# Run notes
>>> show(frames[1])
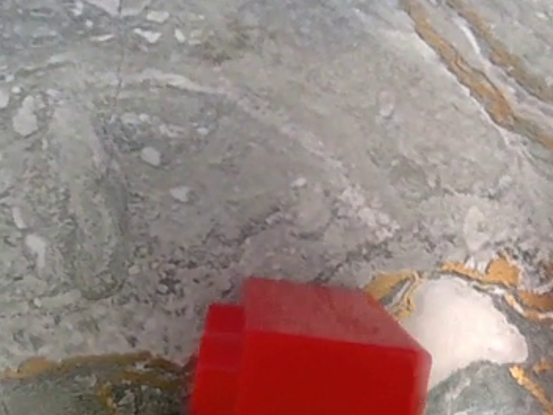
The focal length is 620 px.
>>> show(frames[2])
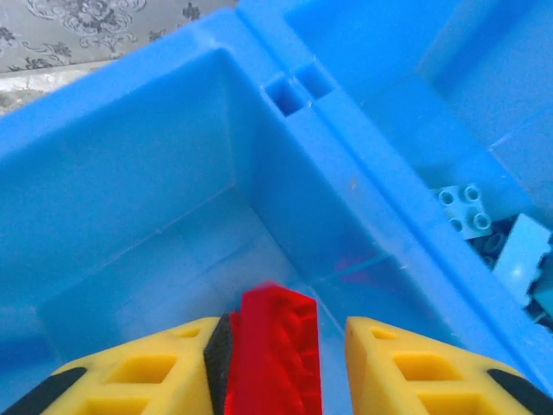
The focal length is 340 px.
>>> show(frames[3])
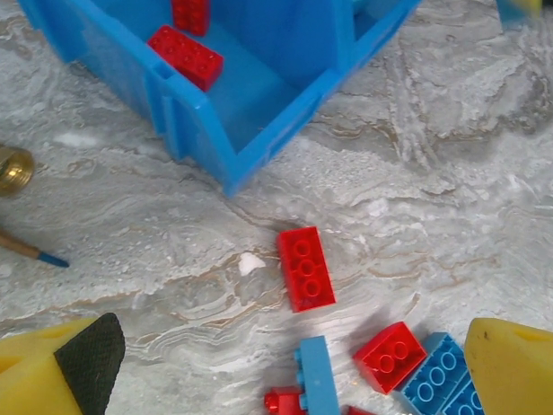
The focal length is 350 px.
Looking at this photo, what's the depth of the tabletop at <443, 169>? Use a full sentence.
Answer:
Measured from the camera, the tabletop at <443, 169> is 36 cm away.
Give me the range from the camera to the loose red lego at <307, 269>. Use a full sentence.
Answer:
The camera is separated from the loose red lego at <307, 269> by 28 cm.
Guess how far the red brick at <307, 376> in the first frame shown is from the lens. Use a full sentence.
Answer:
In camera coordinates, the red brick at <307, 376> in the first frame shown has a depth of 6 cm.
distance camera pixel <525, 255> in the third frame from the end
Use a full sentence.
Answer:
Along the camera's viewing axis, pixel <525, 255> in the third frame from the end is 10 cm out.
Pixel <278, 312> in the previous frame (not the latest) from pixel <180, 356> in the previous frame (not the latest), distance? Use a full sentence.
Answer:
Measured in 3D, the distance from pixel <278, 312> in the previous frame (not the latest) to pixel <180, 356> in the previous frame (not the latest) is 7 cm.
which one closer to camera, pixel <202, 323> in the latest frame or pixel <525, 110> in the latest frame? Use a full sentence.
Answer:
Between pixel <202, 323> in the latest frame and pixel <525, 110> in the latest frame, the one that comes first in depth is pixel <202, 323> in the latest frame.
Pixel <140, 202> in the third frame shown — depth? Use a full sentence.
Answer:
The camera depth at pixel <140, 202> in the third frame shown is 29 cm.
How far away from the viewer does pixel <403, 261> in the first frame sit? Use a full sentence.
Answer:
Pixel <403, 261> in the first frame sits 10 cm from the camera.
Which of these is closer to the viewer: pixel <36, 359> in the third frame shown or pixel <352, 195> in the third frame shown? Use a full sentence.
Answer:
Checking pixel <36, 359> in the third frame shown against pixel <352, 195> in the third frame shown, the one with less depth is pixel <36, 359> in the third frame shown.
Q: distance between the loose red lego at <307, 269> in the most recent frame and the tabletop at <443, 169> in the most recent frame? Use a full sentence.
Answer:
The loose red lego at <307, 269> in the most recent frame and the tabletop at <443, 169> in the most recent frame sit about 19 cm from each other.
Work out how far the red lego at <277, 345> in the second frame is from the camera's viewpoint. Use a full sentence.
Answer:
The photo places the red lego at <277, 345> in the second frame at a depth of 13 cm.
